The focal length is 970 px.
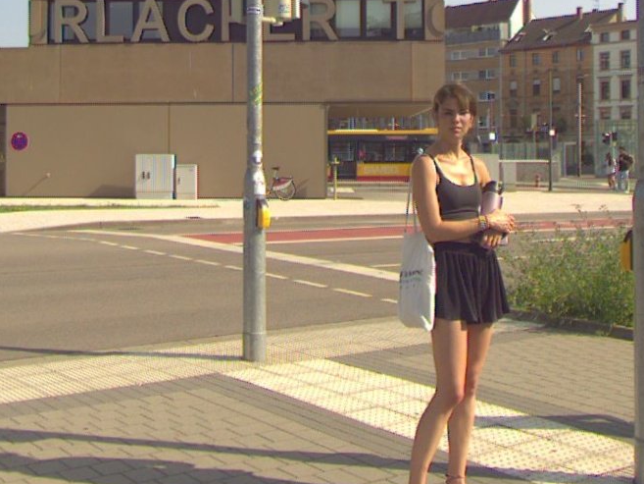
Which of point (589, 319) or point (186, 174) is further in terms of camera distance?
point (186, 174)

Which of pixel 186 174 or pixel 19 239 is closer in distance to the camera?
pixel 19 239

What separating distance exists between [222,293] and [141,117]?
68.1 ft

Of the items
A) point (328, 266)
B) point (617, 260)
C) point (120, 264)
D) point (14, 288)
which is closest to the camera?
point (617, 260)

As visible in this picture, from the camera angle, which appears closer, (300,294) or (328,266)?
(300,294)

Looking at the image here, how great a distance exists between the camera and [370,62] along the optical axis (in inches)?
1153

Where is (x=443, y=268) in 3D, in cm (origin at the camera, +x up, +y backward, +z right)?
(-10, -401, 48)

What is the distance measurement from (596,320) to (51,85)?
24.0 meters

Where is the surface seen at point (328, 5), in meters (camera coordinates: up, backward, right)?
(6.96, -29.31, 0.21)

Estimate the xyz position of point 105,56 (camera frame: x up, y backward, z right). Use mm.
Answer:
(5483, -29152, -6718)

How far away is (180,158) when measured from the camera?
95.0 ft

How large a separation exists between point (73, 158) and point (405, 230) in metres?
26.7

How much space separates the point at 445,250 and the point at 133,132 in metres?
26.3

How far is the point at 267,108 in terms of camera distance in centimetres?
2935

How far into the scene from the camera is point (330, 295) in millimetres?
9696

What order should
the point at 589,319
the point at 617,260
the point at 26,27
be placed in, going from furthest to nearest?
the point at 26,27 > the point at 589,319 > the point at 617,260

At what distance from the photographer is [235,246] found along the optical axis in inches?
263

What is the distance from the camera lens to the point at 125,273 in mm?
10743

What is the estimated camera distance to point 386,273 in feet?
13.4

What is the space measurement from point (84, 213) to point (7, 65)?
39.3 ft

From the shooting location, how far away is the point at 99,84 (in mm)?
29231

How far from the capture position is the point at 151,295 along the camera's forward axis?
30.5ft

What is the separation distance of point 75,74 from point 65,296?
21377 millimetres
